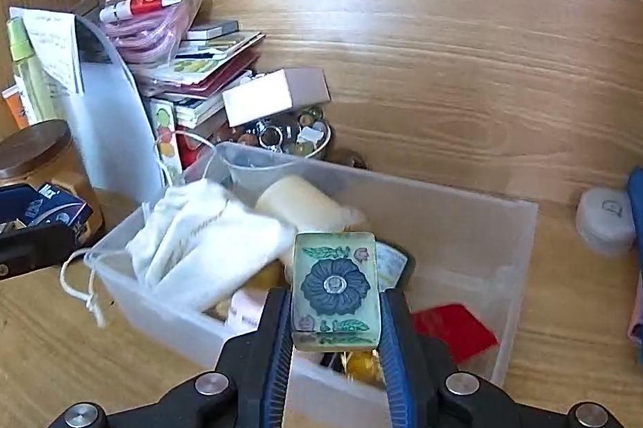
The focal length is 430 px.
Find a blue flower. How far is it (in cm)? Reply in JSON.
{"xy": [336, 286], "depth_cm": 12.2}
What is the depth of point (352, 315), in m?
0.117
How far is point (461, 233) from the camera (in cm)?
29.2
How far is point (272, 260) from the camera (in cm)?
27.2
